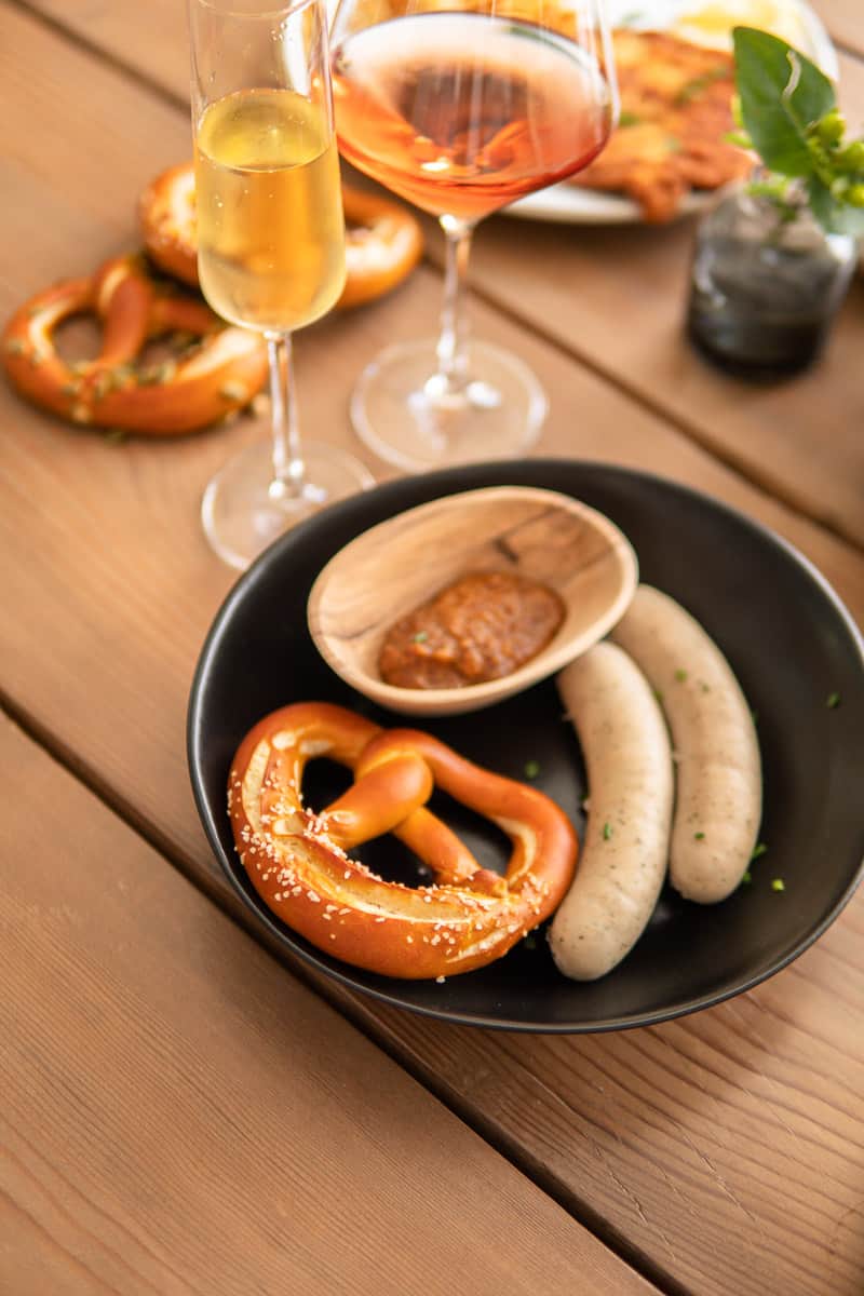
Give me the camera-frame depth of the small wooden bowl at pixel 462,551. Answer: Somewhere near 66.9 cm.
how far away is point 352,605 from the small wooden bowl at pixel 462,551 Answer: Estimated: 4.8 cm.
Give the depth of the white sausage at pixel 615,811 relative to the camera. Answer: 60.8 cm, roughly.
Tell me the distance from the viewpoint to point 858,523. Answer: That's 73.1 cm.
